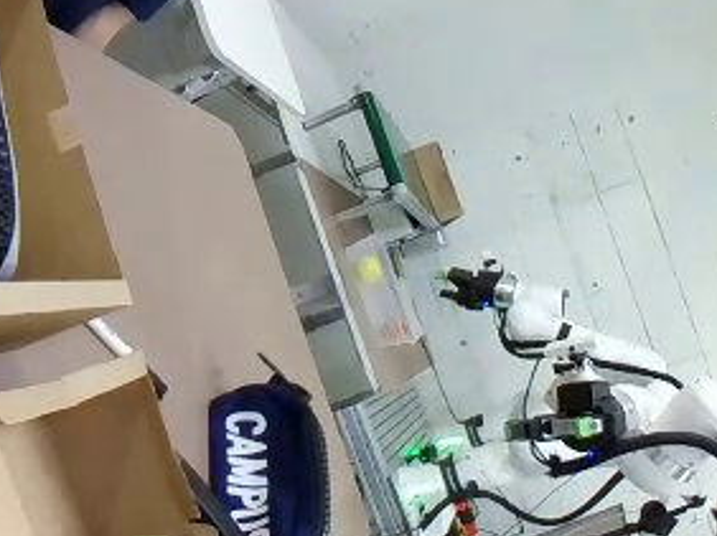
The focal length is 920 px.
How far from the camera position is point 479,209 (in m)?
3.38

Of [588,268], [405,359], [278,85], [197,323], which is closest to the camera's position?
[197,323]

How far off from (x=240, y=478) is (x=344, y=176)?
175.8 centimetres

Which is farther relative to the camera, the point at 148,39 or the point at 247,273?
the point at 148,39

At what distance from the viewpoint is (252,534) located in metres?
0.73

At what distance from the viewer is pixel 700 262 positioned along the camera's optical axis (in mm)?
3180

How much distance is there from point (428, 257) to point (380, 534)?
1.45 m

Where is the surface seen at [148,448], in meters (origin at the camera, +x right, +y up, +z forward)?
(-0.127, -0.108, 0.541)

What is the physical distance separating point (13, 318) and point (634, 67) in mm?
3205

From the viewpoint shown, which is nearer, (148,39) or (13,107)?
(13,107)

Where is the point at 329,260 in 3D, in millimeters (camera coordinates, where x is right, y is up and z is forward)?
(-66, 17, 2056)

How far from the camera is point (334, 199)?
2.27m

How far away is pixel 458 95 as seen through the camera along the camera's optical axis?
3428 mm

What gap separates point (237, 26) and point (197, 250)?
748 mm

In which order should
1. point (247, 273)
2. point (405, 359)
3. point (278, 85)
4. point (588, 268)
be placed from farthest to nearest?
1. point (588, 268)
2. point (405, 359)
3. point (278, 85)
4. point (247, 273)

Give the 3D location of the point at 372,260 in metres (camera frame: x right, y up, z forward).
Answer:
(0.035, 0.020, 2.374)

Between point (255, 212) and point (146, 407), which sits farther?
point (255, 212)

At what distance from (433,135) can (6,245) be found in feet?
10.13

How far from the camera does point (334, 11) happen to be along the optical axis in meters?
3.40

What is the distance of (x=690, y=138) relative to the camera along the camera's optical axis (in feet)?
10.59

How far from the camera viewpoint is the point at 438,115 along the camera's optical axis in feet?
11.29

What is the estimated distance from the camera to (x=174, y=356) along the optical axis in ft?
2.62

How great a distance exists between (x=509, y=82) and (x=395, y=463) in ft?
5.66
